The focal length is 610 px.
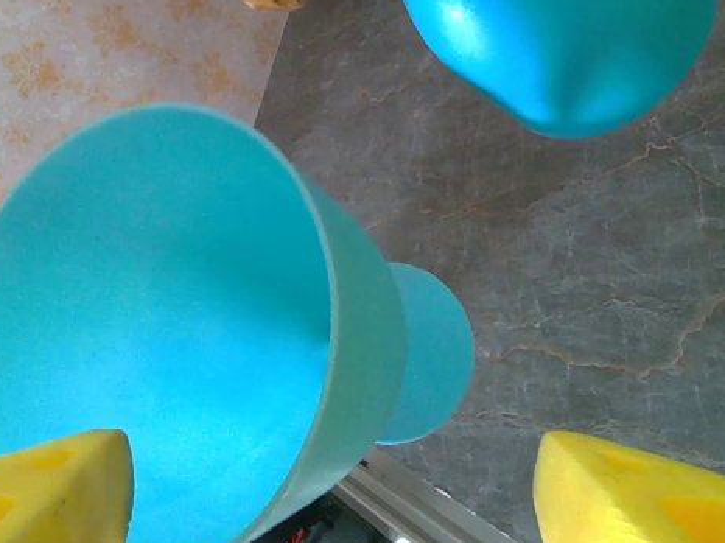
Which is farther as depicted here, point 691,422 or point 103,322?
point 691,422

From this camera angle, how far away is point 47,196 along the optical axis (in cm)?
12.0

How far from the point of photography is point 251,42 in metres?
0.731

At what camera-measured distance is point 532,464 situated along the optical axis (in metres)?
0.367

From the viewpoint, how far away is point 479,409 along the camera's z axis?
1.309 feet

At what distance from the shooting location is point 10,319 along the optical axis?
0.413 feet

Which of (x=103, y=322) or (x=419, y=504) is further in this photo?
(x=419, y=504)

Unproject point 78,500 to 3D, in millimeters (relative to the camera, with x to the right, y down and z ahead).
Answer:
(-35, 28, 75)

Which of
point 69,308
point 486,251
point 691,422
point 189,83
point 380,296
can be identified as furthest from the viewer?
point 189,83

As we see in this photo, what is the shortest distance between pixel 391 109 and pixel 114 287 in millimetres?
406

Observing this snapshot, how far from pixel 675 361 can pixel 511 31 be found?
226mm

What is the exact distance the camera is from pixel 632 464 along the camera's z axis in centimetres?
8.2

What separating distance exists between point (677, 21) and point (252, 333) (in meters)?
0.158

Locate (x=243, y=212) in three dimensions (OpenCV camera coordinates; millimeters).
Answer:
(-28, -14, 139)

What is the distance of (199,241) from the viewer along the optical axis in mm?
145

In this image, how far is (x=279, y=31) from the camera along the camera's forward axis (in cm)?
75.3

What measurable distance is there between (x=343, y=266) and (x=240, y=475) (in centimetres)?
8.0

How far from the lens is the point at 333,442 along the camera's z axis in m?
0.099

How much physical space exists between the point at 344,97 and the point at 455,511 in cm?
36.4

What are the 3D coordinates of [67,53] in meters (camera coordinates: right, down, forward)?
(-0.306, -0.226, 0.600)

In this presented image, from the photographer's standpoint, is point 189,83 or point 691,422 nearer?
point 691,422

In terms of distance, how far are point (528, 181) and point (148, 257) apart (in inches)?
12.28

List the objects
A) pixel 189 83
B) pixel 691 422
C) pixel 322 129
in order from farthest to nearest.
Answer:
pixel 189 83 > pixel 322 129 > pixel 691 422
